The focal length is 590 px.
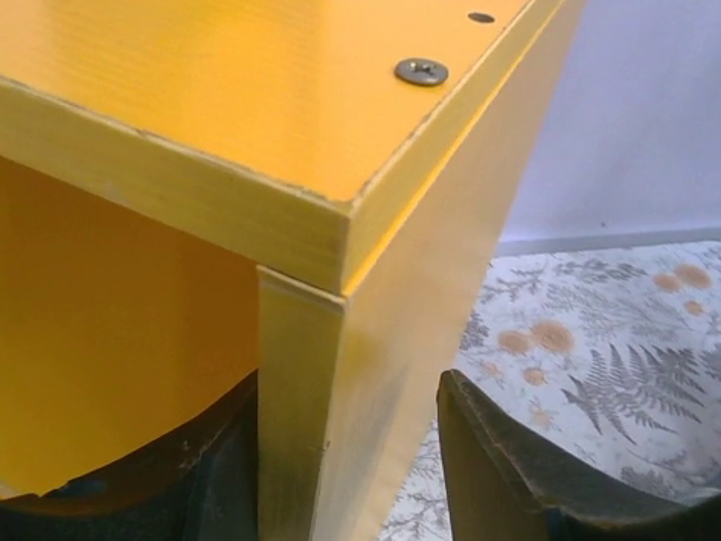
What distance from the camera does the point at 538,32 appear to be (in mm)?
167

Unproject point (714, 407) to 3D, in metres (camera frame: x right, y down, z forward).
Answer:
(0.309, 0.120, 0.503)

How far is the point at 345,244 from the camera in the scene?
78 mm

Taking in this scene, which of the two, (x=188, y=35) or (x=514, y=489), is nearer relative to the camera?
(x=514, y=489)

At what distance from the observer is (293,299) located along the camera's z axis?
86mm

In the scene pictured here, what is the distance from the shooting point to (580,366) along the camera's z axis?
0.521m

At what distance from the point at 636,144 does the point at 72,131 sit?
0.630 metres

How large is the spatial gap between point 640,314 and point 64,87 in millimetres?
595

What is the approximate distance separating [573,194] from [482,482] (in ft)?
1.965

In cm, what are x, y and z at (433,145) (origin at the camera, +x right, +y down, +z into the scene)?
(1.3, -2.1, 10.3)

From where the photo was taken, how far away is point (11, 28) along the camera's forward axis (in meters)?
0.100

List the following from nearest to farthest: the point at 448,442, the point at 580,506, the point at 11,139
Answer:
the point at 580,506 → the point at 11,139 → the point at 448,442

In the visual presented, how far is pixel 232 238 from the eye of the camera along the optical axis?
8.4cm

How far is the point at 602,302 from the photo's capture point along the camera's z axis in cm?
59.0

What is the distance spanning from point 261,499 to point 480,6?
0.385 ft

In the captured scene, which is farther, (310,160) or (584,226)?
(584,226)

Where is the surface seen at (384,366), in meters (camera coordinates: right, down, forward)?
(0.006, 0.022, 0.133)

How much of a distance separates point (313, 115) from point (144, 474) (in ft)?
0.187

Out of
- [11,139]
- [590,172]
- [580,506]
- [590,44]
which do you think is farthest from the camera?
[590,172]

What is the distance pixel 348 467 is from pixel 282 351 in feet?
0.178

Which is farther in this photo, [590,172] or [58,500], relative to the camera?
[590,172]

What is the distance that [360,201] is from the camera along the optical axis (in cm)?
7.7

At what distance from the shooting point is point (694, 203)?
703 millimetres
